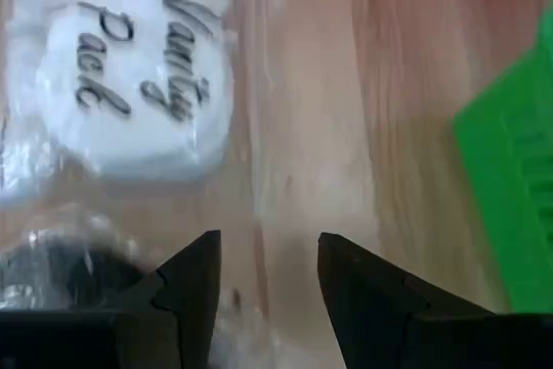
fingertip-to-black-disc packet at x=44, y=277 distance: 8 centimeters
